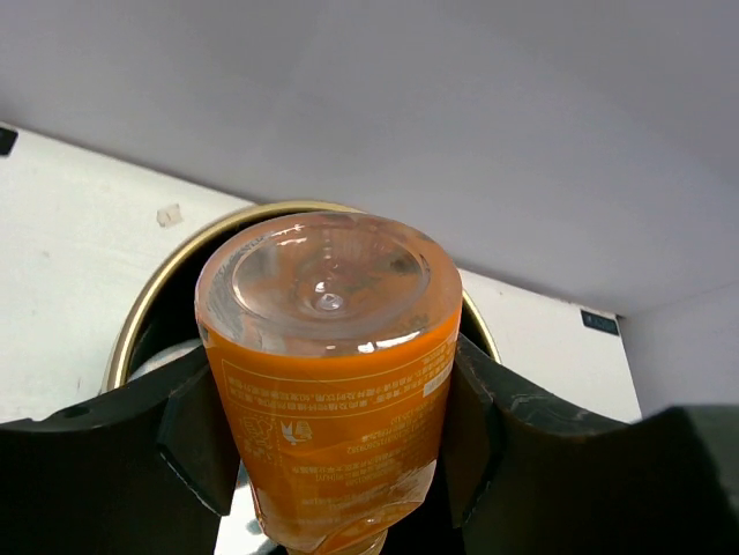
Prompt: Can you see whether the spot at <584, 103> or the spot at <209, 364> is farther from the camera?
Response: The spot at <584, 103>

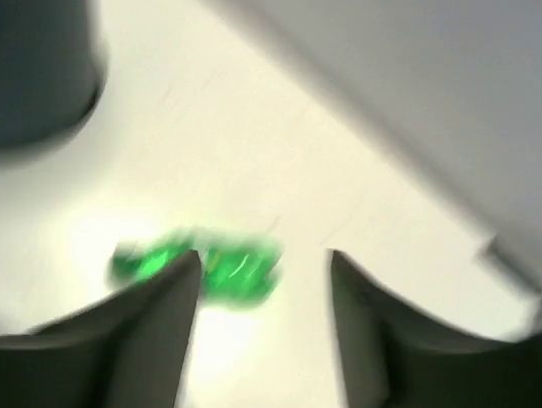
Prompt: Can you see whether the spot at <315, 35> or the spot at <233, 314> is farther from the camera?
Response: The spot at <315, 35>

